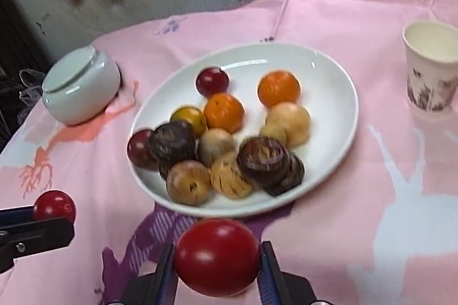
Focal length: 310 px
[INFO] foreground pick, the small red tomato located at (216, 259) vs the white oval plate: small red tomato
[INFO] estimated width of the small red tomato located at (216, 259) (mm): 32
